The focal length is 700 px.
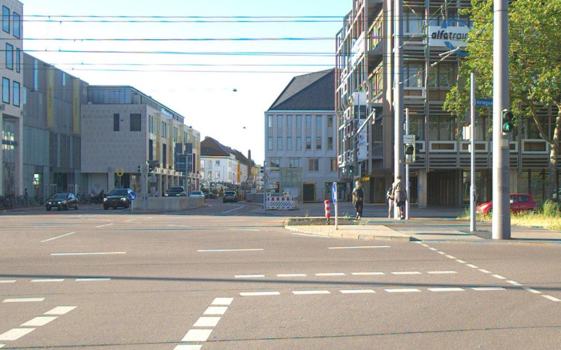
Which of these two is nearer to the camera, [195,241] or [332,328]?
[332,328]

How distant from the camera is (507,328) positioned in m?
7.37

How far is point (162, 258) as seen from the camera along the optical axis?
13903 mm

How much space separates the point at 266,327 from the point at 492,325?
2.49 metres

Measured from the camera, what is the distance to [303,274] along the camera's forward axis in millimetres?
11723

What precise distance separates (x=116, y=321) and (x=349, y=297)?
315 cm

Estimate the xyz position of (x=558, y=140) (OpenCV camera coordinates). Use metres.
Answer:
(20.46, -2.41, 50.32)

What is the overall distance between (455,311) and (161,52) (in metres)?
17.0

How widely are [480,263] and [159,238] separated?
8.92 meters

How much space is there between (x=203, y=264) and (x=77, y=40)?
1587 centimetres

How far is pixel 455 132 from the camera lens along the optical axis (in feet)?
182

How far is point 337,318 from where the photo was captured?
797 cm

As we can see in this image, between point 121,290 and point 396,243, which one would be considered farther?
point 396,243

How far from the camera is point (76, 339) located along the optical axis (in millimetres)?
6961

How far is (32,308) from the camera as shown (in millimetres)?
8784

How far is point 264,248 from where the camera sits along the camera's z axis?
51.9 feet

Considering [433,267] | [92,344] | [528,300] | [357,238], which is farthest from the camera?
[357,238]

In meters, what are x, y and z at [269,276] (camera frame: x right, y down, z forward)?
(-0.17, 1.59, 11.44)

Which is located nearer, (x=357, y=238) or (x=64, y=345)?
(x=64, y=345)

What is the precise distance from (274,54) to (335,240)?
8.08 m

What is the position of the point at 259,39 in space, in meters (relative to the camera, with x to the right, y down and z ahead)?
(-0.79, -4.88, 26.50)

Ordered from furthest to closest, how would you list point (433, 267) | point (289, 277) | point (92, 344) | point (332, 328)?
point (433, 267), point (289, 277), point (332, 328), point (92, 344)

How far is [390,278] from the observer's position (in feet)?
36.8
